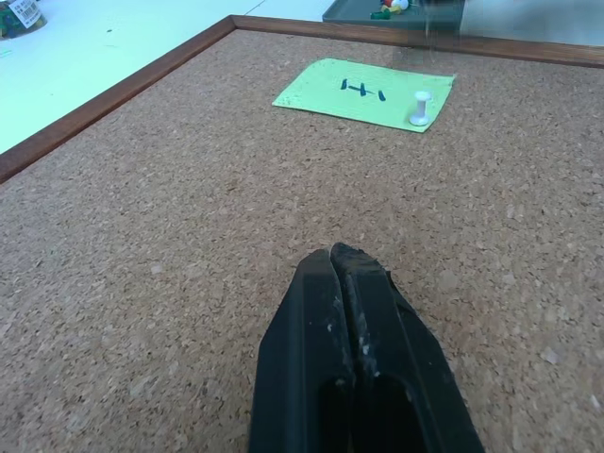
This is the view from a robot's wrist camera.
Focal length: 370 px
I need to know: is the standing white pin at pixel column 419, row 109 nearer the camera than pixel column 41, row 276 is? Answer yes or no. no
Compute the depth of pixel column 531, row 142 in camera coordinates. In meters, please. About 0.136 meters.
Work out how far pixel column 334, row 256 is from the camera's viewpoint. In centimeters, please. It's 9.6 centimeters away.
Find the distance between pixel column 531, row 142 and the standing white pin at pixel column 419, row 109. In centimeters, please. It comes to 4.4 centimeters.
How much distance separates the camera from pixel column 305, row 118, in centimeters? I'd estimate 16.2 centimeters.
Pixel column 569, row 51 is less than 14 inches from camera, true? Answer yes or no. yes
